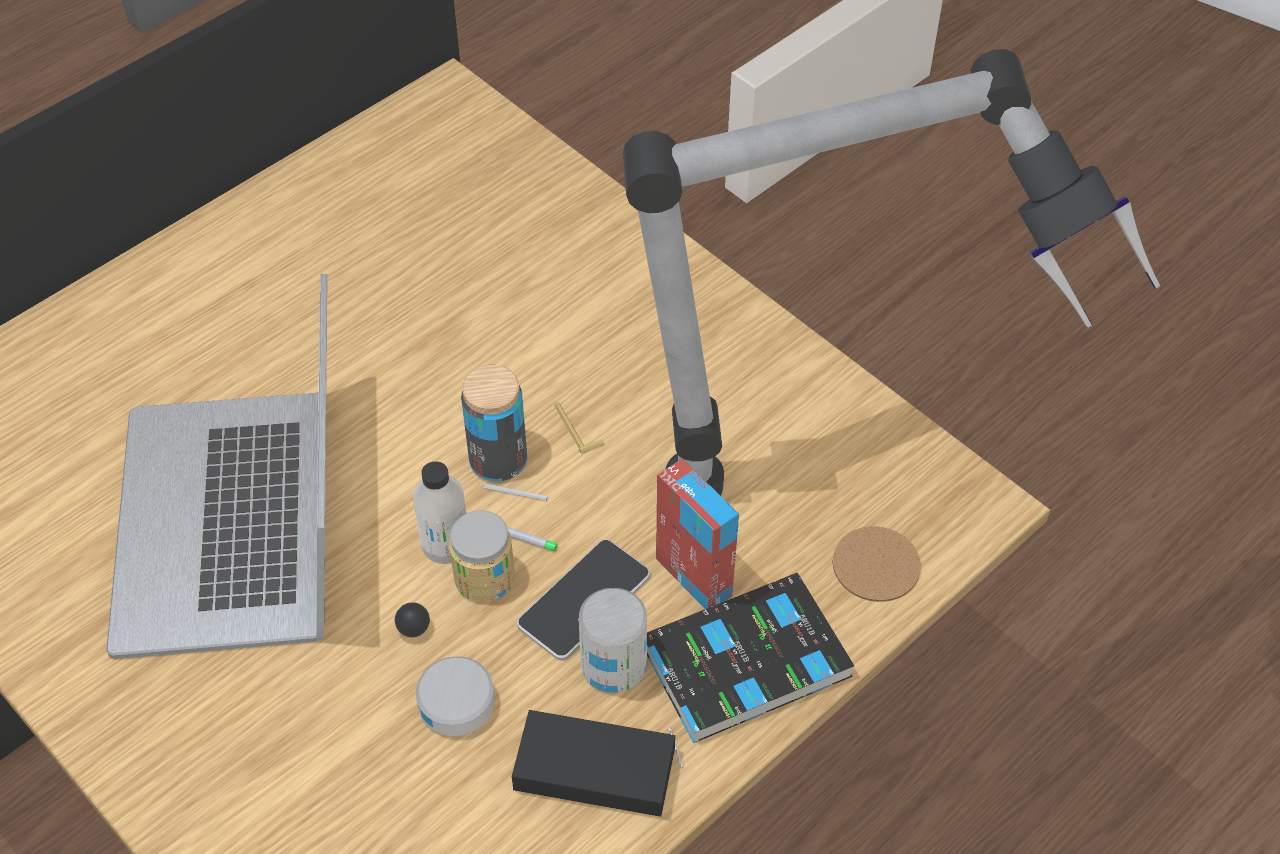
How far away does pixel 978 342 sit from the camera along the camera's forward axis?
11.093ft

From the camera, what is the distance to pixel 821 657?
1948mm

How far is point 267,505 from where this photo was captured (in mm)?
2087

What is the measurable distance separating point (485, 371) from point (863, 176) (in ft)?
5.918

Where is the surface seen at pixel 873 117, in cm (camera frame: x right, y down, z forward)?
(23.6, -31.3, 176.5)

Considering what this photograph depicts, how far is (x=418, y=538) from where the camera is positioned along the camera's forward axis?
2073 mm

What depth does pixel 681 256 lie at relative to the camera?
177.2 centimetres

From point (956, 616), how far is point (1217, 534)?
514mm

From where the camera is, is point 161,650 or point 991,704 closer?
point 161,650

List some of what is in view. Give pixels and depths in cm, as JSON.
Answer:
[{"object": "box", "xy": [696, 534], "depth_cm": 192.0}, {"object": "bottle", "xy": [437, 510], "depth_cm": 197.0}]

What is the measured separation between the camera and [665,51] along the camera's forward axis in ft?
12.781

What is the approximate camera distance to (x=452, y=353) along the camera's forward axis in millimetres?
2247

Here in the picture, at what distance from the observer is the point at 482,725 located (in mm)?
1917

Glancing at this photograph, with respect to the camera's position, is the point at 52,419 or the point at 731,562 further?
the point at 52,419

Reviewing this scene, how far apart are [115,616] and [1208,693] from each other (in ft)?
5.965

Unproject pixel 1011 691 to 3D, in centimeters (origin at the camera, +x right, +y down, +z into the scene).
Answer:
(62.1, 44.2, 291.7)

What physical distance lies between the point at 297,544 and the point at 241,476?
0.126 meters

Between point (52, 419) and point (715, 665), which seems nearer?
point (715, 665)
